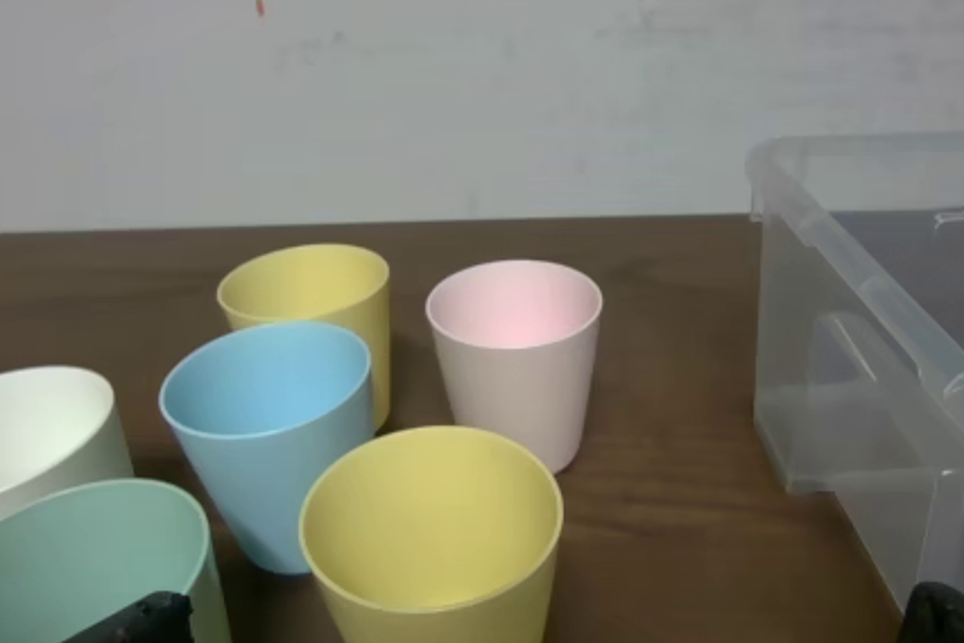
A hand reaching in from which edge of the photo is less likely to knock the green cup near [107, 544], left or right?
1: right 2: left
1
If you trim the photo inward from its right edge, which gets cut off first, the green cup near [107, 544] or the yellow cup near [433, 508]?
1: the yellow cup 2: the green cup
1
